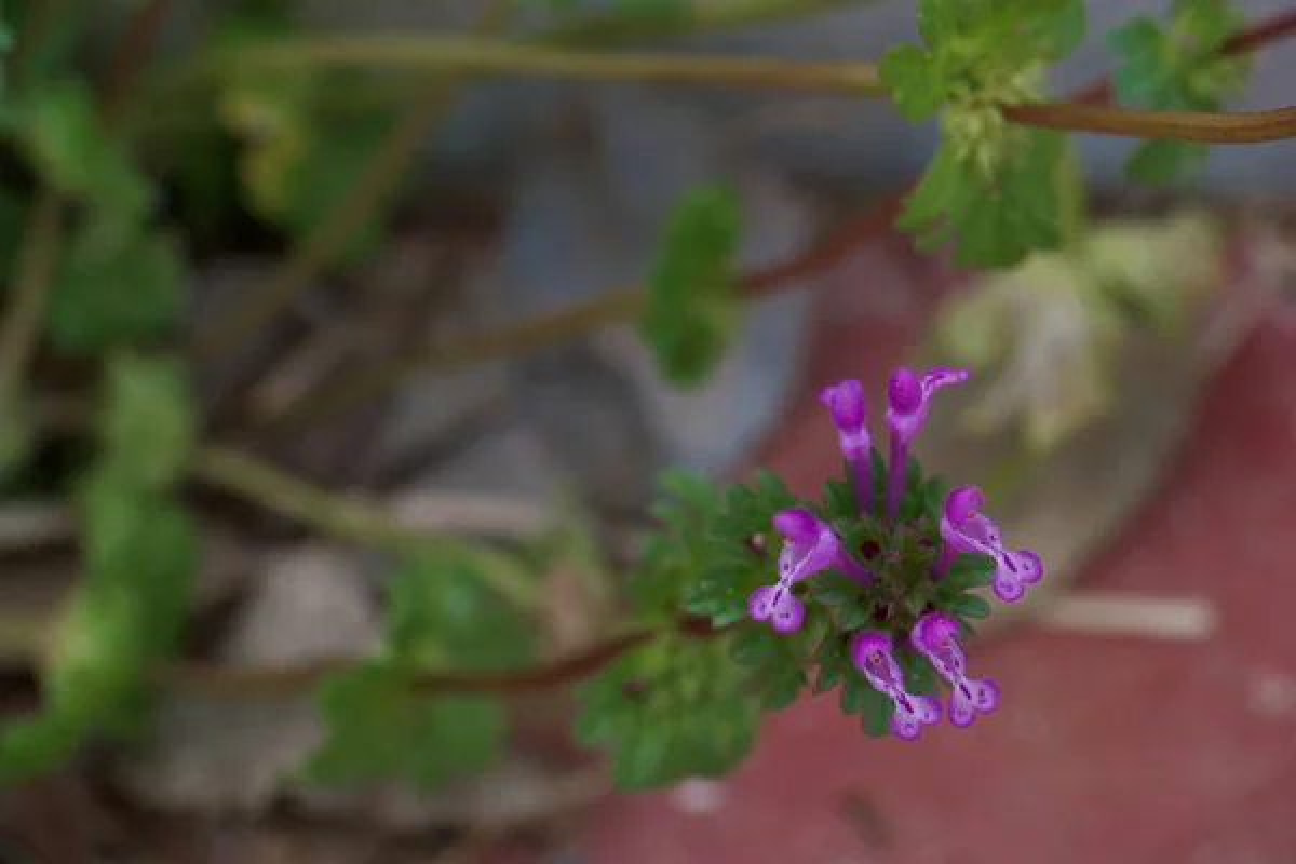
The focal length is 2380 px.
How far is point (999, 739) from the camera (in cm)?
27.3
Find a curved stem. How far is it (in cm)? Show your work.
Location: (547, 61)
Edge pixels: (223, 55), (878, 81)
Span in the image = sqrt((878 - 223)^2 + (81 - 55)^2) = 656 px
Actual span ≈ 6.9 cm
Depth = focal length * actual span / span in the image = 2380 * 6.9 / 656 = 25.0 cm
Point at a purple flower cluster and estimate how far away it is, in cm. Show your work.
Location: (895, 605)
Edge pixels: (856, 381), (921, 731)
Span in the image = sqrt((921 - 856)^2 + (731 - 381)^2) = 356 px
Actual span ≈ 2.4 cm
Depth = focal length * actual span / span in the image = 2380 * 2.4 / 356 = 16.0 cm
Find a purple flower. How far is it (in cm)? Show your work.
Location: (910, 422)
Edge pixels: (886, 517), (927, 370)
Span in the image = sqrt((927 - 886)^2 + (517 - 370)^2) = 153 px
Actual span ≈ 1.1 cm
Depth = focal length * actual span / span in the image = 2380 * 1.1 / 153 = 17.1 cm
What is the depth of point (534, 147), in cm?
30.8
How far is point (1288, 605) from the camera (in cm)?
27.7
